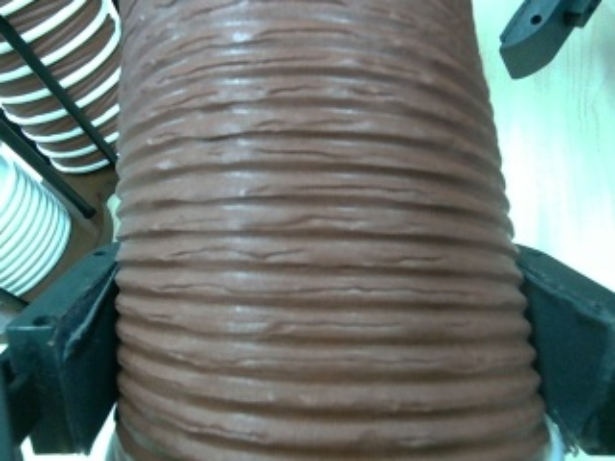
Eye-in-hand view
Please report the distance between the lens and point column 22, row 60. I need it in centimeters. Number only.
19.8
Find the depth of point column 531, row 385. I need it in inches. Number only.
2.5
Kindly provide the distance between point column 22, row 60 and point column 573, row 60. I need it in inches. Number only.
11.9
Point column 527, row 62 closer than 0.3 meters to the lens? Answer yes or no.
Yes
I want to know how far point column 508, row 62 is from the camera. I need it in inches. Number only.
5.6
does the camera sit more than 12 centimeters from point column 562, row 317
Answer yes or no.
No
